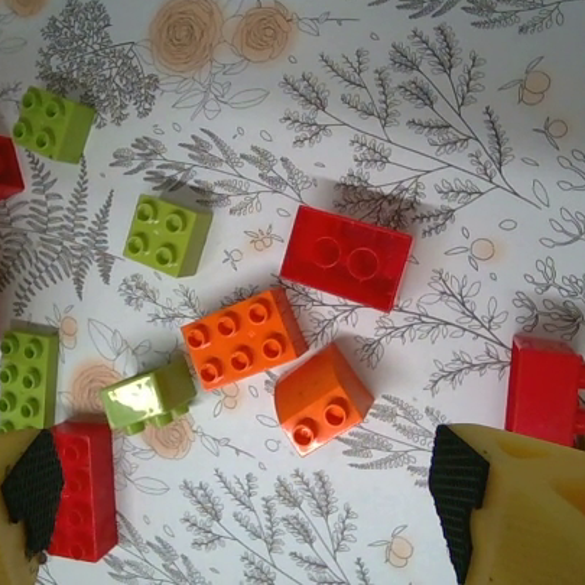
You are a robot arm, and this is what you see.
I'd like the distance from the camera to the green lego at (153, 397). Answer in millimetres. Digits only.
250
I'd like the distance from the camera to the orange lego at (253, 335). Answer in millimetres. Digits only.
246
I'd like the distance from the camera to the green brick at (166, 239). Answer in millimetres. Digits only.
262
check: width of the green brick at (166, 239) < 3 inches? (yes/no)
Yes
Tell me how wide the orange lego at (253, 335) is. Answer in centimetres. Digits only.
3.0
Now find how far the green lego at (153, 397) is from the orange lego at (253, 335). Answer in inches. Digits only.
2.1
